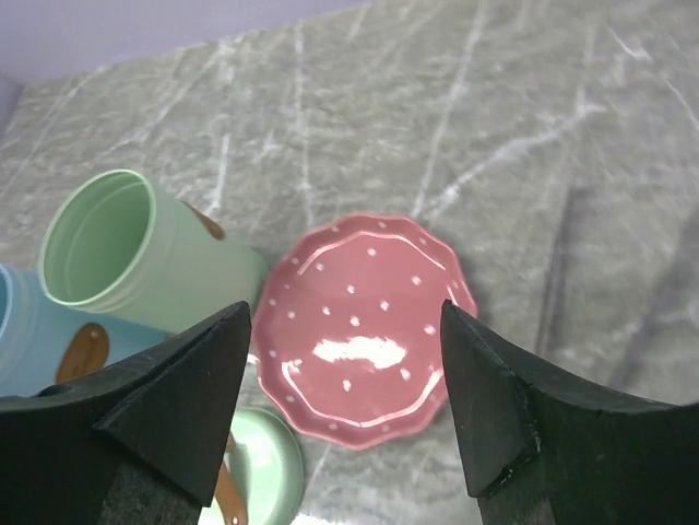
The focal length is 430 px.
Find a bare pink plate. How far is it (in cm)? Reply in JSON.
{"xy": [345, 330], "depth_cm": 37.3}
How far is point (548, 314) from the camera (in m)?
0.331
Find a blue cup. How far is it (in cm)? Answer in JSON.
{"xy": [55, 343], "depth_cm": 33.6}
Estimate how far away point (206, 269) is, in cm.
33.4
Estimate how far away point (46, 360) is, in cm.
33.2
